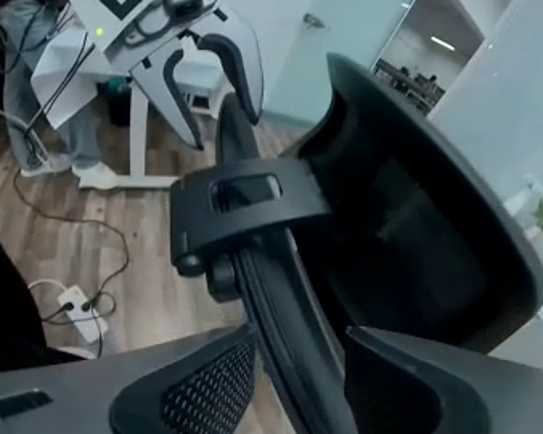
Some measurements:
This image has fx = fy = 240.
closer to camera (the point at column 299, row 73 vs the point at column 505, row 135): the point at column 505, row 135
farther object (the point at column 481, row 47 | the point at column 296, row 105): the point at column 296, row 105
depth separation the point at column 87, row 349 to the point at column 280, row 131: 1.33 m
the point at column 280, row 131 → the point at column 87, row 349 length: 1.92 m
point-to-point distance the point at column 326, row 0–the point at column 481, row 47: 1.16 m
spatial distance the point at column 299, row 73 to the point at column 505, row 135: 1.61 m
camera-to-point at column 326, row 0 distance: 1.39 m
